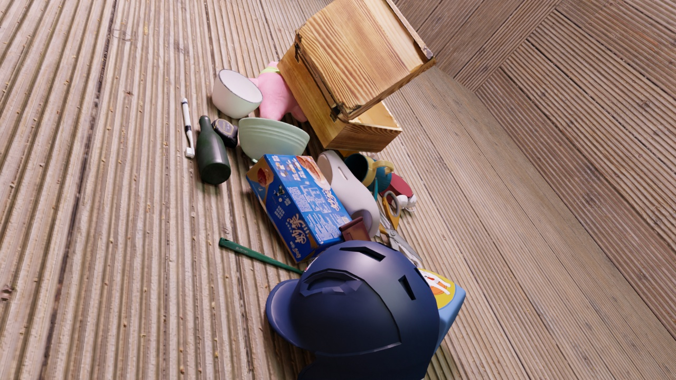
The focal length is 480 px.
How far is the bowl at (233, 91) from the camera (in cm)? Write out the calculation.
Opposite edges: (214, 80), (259, 105)
True size ≈ 11.9 cm
Size in pixels = √((259 − 214)² + (105 − 80)²) = 51 px
Distance = focal length × true size ÷ size in pixels = 480 × 11.9 ÷ 51 = 112.0 cm
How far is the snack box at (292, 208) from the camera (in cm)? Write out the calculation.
Opposite edges: (265, 154), (323, 250)
True size ≈ 21.8 cm
Size in pixels = √((323 − 265)² + (250 − 154)²) = 112 px
Distance = focal length × true size ÷ size in pixels = 480 × 21.8 ÷ 112 = 93.4 cm
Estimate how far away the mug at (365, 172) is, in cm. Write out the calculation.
Opposite edges: (344, 159), (392, 172)
True size ≈ 12.0 cm
Size in pixels = √((392 − 344)² + (172 − 159)²) = 50 px
Distance = focal length × true size ÷ size in pixels = 480 × 12.0 ÷ 50 = 115.2 cm
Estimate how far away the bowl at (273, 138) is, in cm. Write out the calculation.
Opposite edges: (238, 137), (309, 137)
True size ≈ 14.9 cm
Size in pixels = 309 − 238 = 71 px
Distance = focal length × true size ÷ size in pixels = 480 × 14.9 ÷ 71 = 100.7 cm
